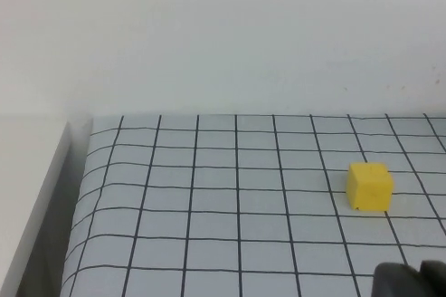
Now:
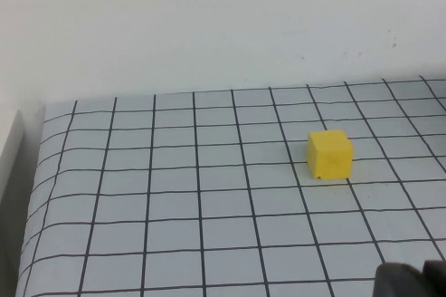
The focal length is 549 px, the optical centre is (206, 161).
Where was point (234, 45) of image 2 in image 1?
[279, 72]
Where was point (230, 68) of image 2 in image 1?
[273, 94]
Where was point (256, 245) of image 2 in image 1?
[293, 271]
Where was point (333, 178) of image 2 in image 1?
[371, 210]
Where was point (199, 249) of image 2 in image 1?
[237, 270]
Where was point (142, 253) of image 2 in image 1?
[182, 270]
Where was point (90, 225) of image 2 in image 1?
[132, 238]
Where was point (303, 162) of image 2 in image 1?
[342, 192]
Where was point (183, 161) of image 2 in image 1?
[223, 182]
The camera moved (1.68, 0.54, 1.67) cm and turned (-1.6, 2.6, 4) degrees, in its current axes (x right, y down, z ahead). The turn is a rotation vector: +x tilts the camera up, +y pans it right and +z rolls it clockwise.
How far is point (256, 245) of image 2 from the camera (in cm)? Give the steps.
Match in image 1: (293, 271)
Lens distortion: small
Without the rotation = (293, 271) rotated by (1.6, -2.6, -4) degrees = (274, 249)
Disparity in x = 274 - 256 = 18 px
Pixels from centre = 274 - 206 = 68 px
Depth = (focal length * move right - pixels from centre * move ahead) / disparity = (549 * 1.68 - 68 * 1.67) / 18 = (922.32 - 113.56) / 18 = 808.76 / 18 = 44.9 cm
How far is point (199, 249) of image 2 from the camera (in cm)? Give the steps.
Match in image 1: (237, 270)
Lens distortion: small
Without the rotation = (237, 270) rotated by (1.6, -2.6, -4) degrees = (219, 252)
Disparity in x = 219 - 199 = 20 px
Pixels from centre = 219 - 206 = 13 px
Depth = (focal length * move right - pixels from centre * move ahead) / disparity = (549 * 1.68 - 13 * 1.67) / 20 = (922.32 - 21.71) / 20 = 900.61 / 20 = 45.0 cm
